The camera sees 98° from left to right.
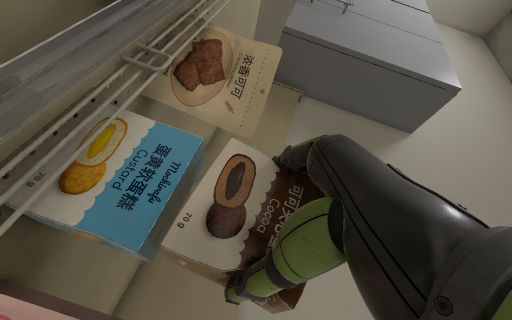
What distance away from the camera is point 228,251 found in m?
0.148

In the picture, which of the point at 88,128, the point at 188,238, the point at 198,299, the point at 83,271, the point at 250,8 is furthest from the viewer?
the point at 250,8

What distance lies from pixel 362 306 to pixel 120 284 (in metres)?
0.504

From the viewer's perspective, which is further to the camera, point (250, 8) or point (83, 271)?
point (250, 8)

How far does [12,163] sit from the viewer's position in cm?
13.7

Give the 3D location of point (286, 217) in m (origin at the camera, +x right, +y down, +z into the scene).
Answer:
(0.023, 0.044, 0.170)

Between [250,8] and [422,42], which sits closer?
[250,8]

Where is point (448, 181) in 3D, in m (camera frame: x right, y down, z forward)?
(0.669, 0.075, 0.782)

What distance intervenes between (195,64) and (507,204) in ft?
3.608

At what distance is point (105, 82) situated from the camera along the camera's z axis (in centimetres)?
18.7

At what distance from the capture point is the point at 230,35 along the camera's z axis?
286mm

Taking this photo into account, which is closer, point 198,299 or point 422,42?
point 198,299

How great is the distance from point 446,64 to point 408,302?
102.5 cm

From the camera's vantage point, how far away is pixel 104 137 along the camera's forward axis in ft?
0.609

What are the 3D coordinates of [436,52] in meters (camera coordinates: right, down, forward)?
(0.661, -0.394, 0.824)

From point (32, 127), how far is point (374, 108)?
930 mm

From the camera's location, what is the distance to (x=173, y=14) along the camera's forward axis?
25.9 centimetres

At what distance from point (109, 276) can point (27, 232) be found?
202mm

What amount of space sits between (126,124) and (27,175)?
77 mm

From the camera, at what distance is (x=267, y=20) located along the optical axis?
1.181 metres

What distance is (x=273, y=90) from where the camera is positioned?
2.673 feet

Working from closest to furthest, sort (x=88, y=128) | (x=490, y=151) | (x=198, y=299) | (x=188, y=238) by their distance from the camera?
(x=188, y=238), (x=88, y=128), (x=198, y=299), (x=490, y=151)

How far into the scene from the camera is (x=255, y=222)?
165mm
